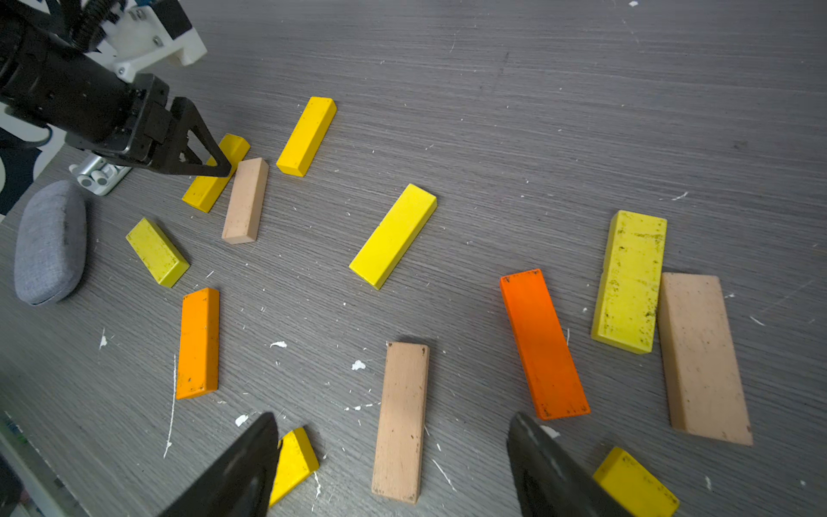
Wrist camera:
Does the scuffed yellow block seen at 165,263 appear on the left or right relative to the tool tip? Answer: left
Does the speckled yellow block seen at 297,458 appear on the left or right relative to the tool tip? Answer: left
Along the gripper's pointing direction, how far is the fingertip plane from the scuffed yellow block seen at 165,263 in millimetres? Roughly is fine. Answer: approx. 205mm
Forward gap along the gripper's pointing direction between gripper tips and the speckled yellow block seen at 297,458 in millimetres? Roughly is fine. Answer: approx. 60mm
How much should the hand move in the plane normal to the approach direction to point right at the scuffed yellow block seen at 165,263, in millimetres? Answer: left 248mm and down 49mm
